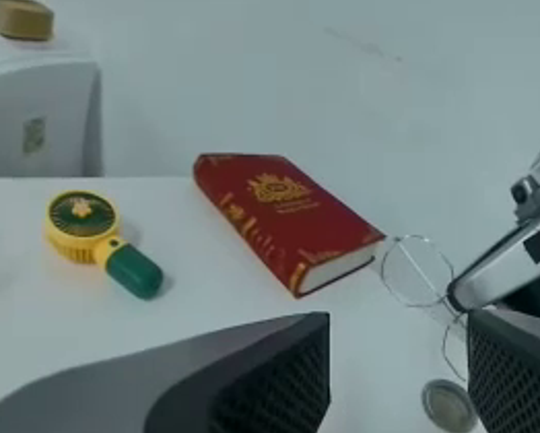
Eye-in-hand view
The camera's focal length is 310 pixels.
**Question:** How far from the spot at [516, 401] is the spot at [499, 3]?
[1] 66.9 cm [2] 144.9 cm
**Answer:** [1] 66.9 cm

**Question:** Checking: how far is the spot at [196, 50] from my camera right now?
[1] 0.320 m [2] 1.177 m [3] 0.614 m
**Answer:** [3] 0.614 m

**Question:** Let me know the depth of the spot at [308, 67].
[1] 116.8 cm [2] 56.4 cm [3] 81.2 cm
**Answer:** [2] 56.4 cm

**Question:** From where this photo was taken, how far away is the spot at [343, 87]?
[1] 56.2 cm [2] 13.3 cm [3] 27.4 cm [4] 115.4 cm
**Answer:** [1] 56.2 cm

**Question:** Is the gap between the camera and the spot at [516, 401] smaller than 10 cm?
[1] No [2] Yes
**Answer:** [2] Yes

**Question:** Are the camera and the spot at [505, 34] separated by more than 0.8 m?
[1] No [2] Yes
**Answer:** [1] No

